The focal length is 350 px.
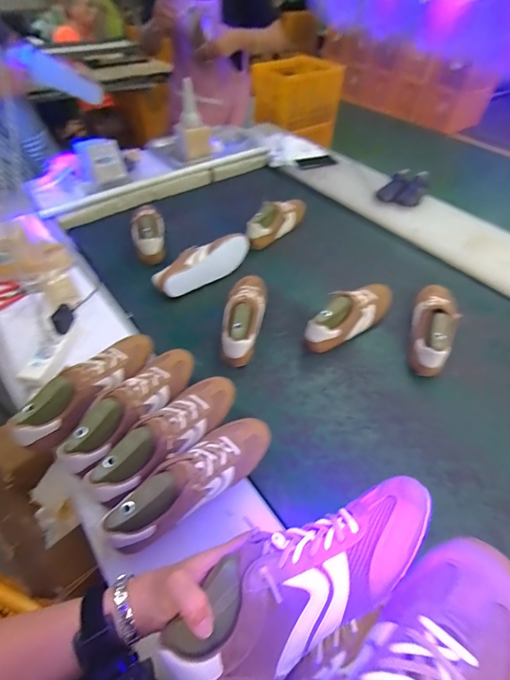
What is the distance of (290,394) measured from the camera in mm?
760

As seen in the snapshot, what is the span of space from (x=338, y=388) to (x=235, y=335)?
10.04 inches

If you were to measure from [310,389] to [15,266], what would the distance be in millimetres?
818

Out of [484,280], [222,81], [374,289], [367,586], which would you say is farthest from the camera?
[222,81]

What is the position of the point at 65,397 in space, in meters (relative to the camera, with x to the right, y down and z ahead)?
(-0.323, 0.098, 0.597)

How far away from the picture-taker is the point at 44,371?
0.702 meters

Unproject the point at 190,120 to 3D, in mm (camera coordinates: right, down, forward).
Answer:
(-239, -808, 1290)

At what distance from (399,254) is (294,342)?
1.721 feet

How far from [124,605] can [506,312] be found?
1064 millimetres

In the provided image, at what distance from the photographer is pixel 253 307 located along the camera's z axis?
0.810 m

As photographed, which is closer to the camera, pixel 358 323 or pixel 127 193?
pixel 358 323

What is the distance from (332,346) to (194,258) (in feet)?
1.421

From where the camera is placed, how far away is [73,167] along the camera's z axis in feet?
3.911

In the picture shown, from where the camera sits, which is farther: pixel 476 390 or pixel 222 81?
pixel 222 81

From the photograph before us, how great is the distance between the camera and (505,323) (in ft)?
3.000

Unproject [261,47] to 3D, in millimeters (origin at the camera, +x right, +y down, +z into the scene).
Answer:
(27, -1188, 1422)

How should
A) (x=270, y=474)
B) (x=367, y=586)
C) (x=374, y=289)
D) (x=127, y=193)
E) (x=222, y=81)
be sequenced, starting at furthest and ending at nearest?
(x=222, y=81) → (x=127, y=193) → (x=374, y=289) → (x=270, y=474) → (x=367, y=586)

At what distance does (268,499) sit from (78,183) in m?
1.173

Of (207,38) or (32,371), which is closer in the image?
(32,371)

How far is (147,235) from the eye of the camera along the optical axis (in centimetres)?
100.2

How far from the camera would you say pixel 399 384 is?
0.783 meters

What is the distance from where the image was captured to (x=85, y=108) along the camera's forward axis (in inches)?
90.43

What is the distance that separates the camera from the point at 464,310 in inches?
37.16
